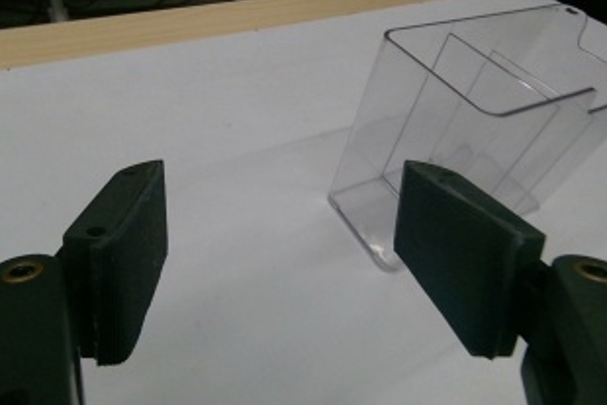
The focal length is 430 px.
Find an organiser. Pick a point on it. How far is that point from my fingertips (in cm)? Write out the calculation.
Where the fingertips would meet: pixel (290, 216), depth ≈ 11.4 cm
Organiser: pixel (515, 112), depth ≈ 14.6 cm
Ahead = object depth − fingertip depth = 14.6 − 11.4 = 3.2 cm
Right of the fingertips ≈ 8.1 cm
Down from the fingertips ≈ -3.4 cm
Distance = √(ahead² + right² + down²) = √(3.2² + 8.1² + (-3.4)²) = 9.3 cm
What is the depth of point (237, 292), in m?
0.200
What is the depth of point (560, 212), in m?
0.260
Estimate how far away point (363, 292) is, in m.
0.207
